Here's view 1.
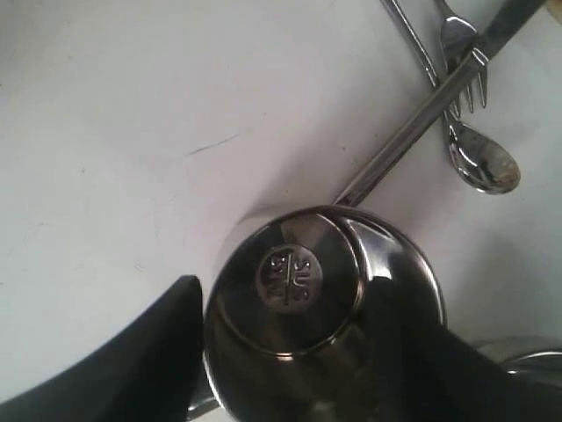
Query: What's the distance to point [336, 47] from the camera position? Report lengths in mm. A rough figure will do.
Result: 226 mm
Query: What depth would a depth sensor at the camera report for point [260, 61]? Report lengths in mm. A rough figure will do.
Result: 221 mm
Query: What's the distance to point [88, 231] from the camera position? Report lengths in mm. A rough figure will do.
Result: 207 mm
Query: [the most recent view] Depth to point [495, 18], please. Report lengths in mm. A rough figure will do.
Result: 226 mm
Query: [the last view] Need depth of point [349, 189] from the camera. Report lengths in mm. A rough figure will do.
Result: 225 mm
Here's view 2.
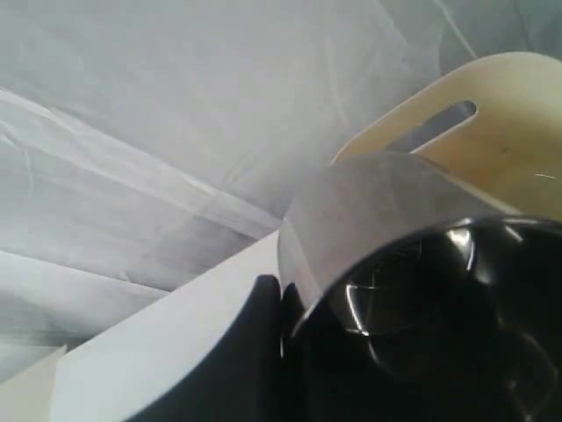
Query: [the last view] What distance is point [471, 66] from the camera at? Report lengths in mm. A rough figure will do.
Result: 281 mm
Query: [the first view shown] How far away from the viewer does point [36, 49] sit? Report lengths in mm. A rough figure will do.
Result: 206 mm
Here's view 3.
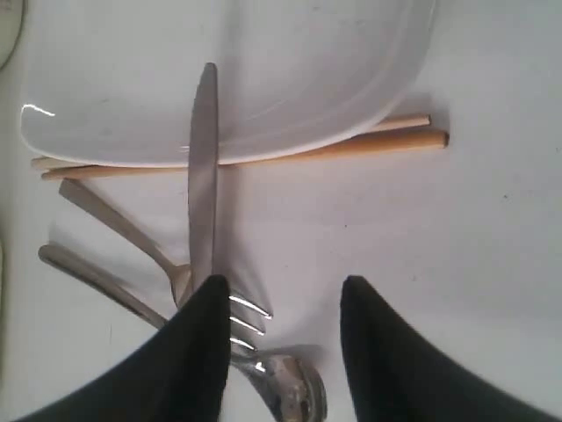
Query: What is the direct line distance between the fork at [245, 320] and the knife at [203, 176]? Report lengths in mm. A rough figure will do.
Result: 68 mm
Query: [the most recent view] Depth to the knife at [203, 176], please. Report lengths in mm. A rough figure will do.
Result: 200 mm
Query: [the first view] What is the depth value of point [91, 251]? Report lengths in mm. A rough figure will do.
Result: 207 mm
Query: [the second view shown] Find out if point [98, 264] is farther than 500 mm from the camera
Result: yes
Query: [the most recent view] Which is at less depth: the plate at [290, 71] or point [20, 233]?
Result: the plate at [290, 71]
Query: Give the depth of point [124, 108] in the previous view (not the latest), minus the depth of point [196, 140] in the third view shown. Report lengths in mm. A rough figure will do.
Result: 230 mm
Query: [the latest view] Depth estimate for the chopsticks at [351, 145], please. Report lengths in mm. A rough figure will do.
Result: 179 mm
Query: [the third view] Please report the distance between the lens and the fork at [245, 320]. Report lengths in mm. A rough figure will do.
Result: 194 mm
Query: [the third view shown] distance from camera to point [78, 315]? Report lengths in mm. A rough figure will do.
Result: 248 mm
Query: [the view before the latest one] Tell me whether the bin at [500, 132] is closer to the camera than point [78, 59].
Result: yes
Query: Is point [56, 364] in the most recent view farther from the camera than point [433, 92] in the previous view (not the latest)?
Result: no
